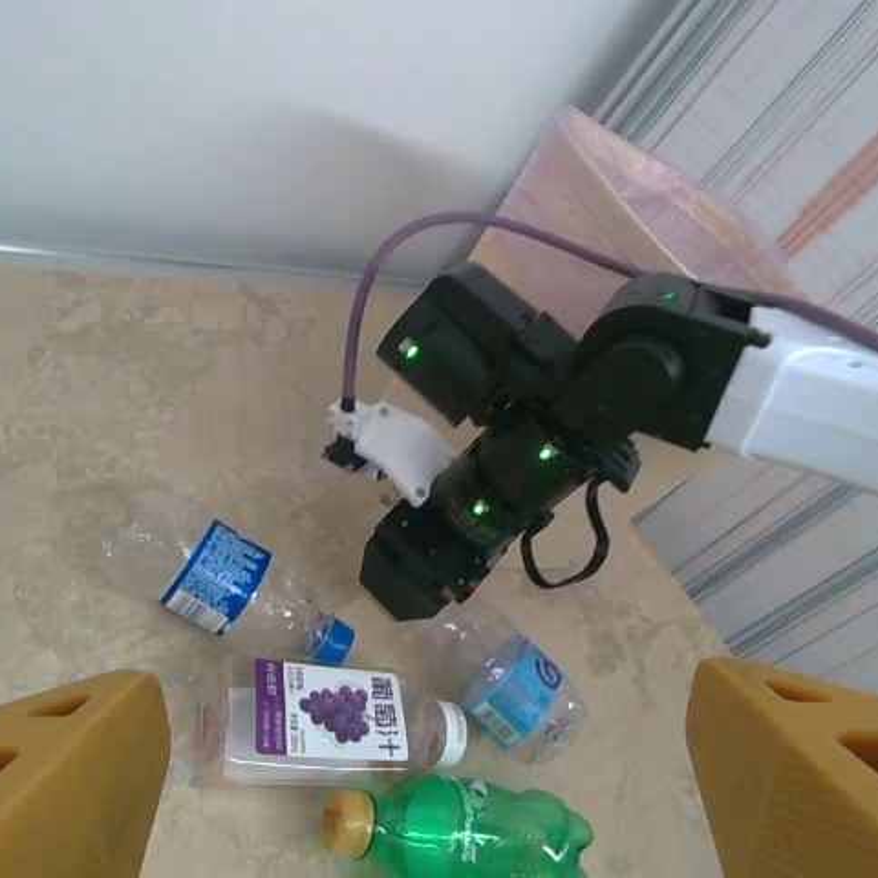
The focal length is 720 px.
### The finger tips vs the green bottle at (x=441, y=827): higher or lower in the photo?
In the photo, the finger tips appear higher than the green bottle at (x=441, y=827).

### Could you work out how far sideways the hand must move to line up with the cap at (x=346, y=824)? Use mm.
Probably 37 mm to the left.

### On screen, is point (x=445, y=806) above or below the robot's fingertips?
In the camera image, point (x=445, y=806) is below the robot's fingertips.

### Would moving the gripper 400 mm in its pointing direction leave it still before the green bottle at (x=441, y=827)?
No.

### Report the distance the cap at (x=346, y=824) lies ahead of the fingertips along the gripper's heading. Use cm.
The cap at (x=346, y=824): 16.7 cm.

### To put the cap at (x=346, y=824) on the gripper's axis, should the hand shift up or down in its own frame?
For pointing at the cap at (x=346, y=824), the required vertical shift in the end effector's frame is down.

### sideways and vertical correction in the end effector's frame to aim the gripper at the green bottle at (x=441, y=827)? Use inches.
It's 0.5 in to the right and 10.9 in down.

